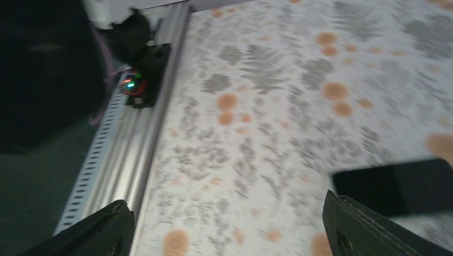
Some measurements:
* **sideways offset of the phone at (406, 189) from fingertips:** right: 22.2 centimetres
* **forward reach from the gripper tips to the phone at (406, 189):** 16.4 centimetres
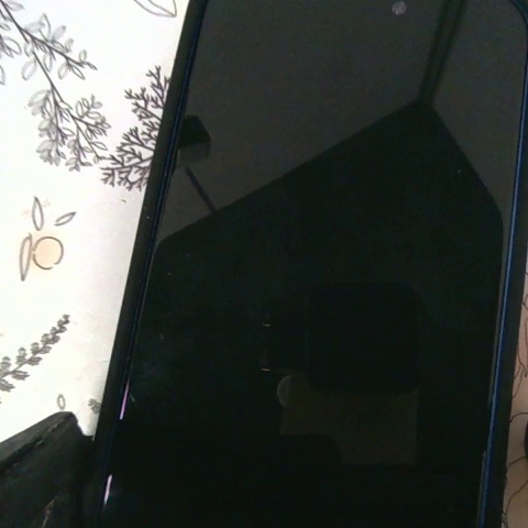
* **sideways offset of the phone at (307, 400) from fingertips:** left: 0.2 centimetres
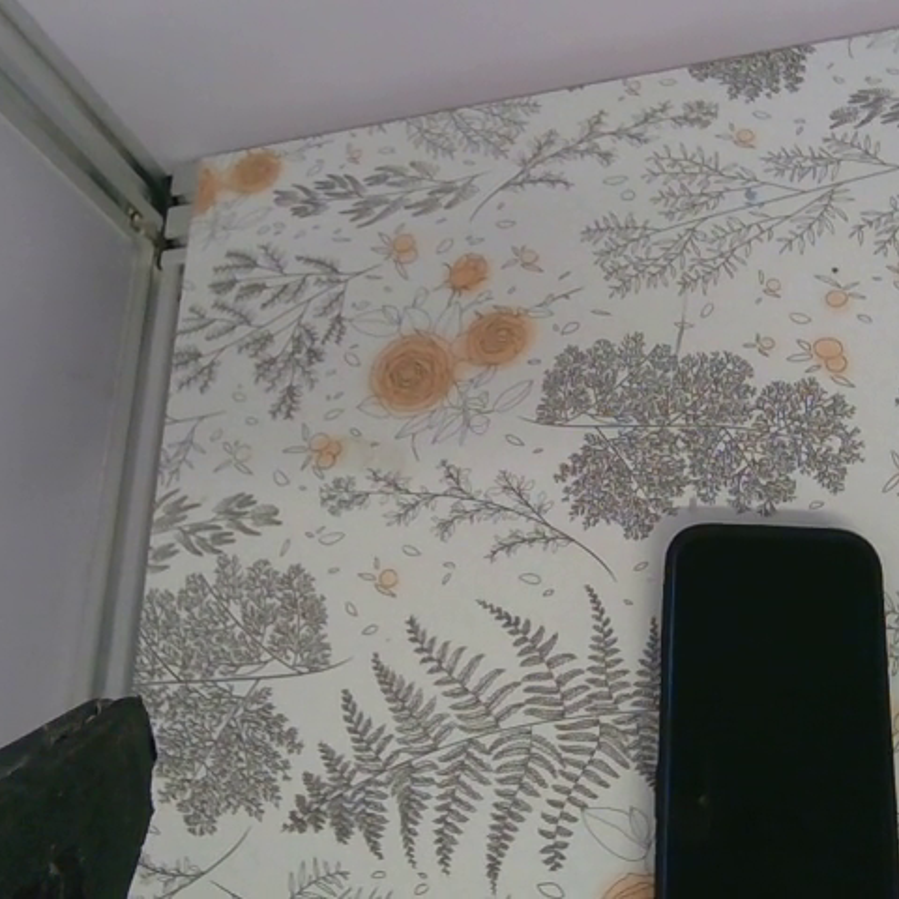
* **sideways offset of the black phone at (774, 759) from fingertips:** right: 8.2 centimetres
